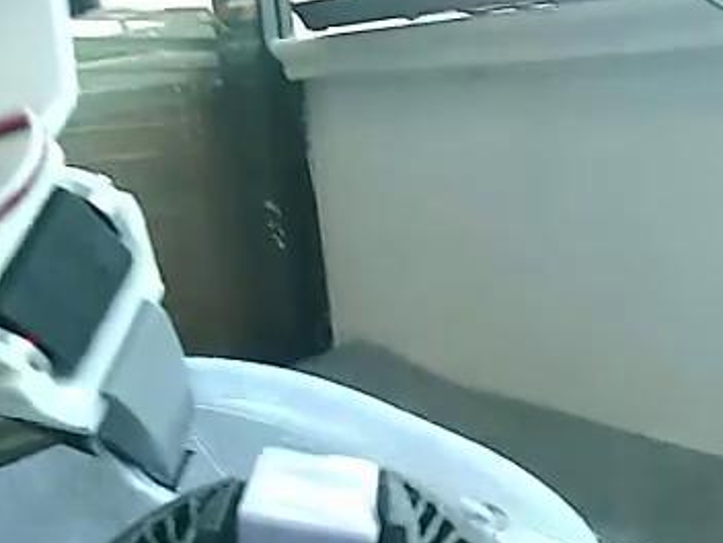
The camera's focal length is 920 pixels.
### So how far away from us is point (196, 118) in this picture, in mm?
About 825 millimetres.

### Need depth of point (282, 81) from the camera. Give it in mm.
About 830 millimetres.

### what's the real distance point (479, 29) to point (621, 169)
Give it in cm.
About 12.9 centimetres.

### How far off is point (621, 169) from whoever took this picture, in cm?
About 57.0 centimetres.

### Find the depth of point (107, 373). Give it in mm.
About 219 millimetres.

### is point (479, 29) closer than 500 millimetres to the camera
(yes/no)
No.

